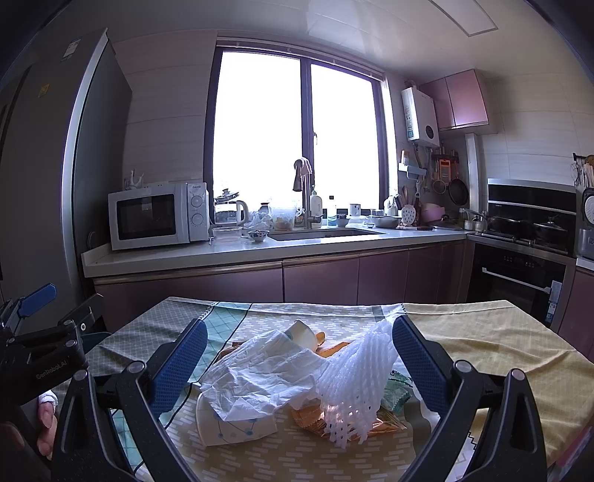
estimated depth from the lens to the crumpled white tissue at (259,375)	21.3 cm.
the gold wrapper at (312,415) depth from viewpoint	20.9 cm.
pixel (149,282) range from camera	64.2 cm.
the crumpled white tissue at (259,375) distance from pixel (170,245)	83.3 cm.
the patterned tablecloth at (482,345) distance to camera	28.9 cm.
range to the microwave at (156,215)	78.3 cm.
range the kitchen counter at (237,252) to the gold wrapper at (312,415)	61.3 cm.
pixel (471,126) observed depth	130.2 cm.
